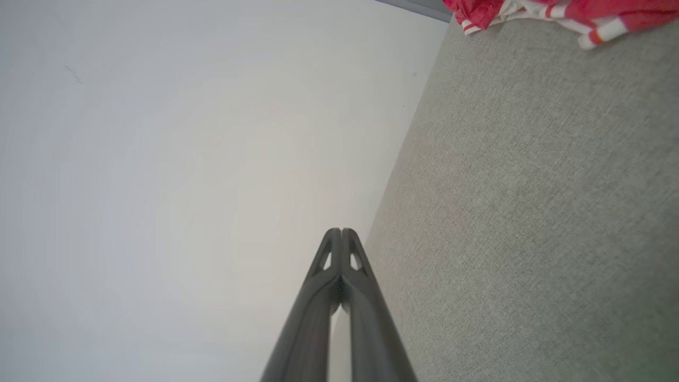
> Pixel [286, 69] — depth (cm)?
Around 51.0 cm
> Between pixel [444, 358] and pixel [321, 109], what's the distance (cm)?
Around 47.2 cm
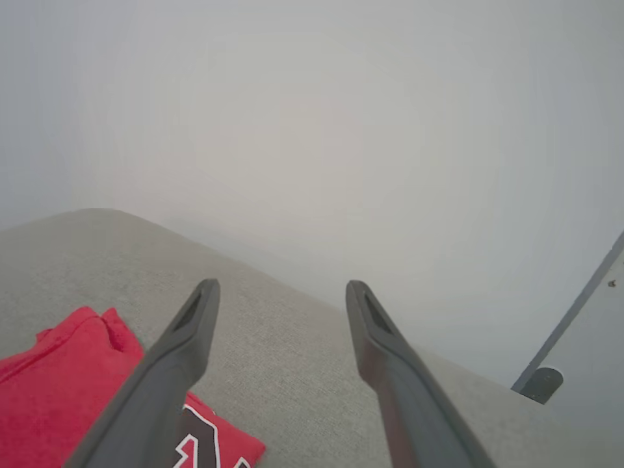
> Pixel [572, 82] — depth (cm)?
Around 39.6 cm
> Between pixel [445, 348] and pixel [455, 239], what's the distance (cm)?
Around 21.1 cm
